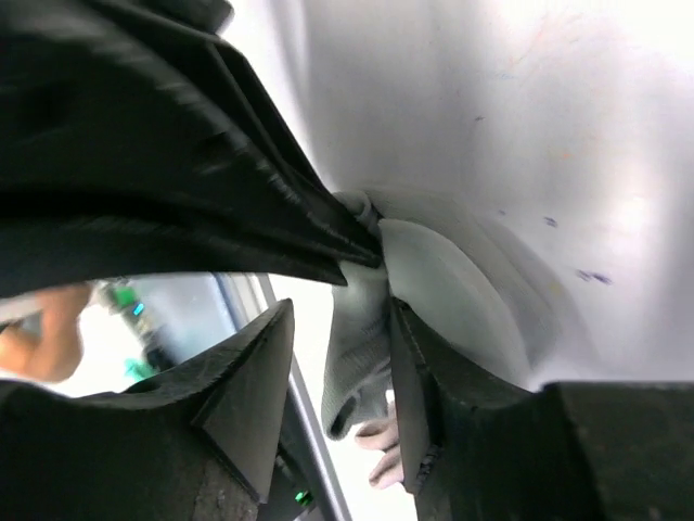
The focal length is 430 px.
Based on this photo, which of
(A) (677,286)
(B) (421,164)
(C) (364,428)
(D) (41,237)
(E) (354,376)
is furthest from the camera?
(C) (364,428)

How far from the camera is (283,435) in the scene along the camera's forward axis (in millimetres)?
324

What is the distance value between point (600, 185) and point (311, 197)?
0.070 m

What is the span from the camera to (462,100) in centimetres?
10.7

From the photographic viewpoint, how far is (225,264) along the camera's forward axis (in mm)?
102

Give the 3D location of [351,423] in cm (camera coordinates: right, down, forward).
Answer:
(-0.1, 6.2, 16.0)

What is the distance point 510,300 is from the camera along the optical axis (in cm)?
12.2

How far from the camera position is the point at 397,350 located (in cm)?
12.6

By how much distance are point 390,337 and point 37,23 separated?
125 mm

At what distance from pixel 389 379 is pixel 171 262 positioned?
0.098 metres

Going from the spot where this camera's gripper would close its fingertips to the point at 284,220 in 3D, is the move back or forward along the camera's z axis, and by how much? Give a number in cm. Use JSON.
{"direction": "back", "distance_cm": 4.8}

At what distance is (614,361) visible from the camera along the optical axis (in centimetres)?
10.5

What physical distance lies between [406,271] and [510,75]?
66 millimetres

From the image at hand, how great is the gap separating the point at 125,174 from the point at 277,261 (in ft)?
0.168

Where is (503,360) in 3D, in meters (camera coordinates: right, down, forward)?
(0.042, 0.029, 0.120)

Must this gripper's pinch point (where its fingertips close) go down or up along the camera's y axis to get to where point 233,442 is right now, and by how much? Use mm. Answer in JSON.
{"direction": "down", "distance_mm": 17}

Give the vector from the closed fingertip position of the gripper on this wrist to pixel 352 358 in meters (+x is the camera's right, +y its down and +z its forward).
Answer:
(0.004, 0.017, 0.000)

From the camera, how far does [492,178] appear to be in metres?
0.110

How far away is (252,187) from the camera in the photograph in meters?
0.089

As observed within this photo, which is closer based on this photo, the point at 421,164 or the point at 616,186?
the point at 616,186

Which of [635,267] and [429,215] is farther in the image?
[429,215]

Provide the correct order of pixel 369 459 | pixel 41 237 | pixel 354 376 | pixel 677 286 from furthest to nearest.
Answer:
pixel 369 459
pixel 354 376
pixel 677 286
pixel 41 237

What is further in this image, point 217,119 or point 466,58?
point 466,58

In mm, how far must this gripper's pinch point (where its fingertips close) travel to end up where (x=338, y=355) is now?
16

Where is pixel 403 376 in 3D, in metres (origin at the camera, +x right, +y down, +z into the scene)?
(0.012, 0.030, 0.109)

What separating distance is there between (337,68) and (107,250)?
3.67 inches

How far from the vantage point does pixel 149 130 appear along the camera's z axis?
6.2 centimetres
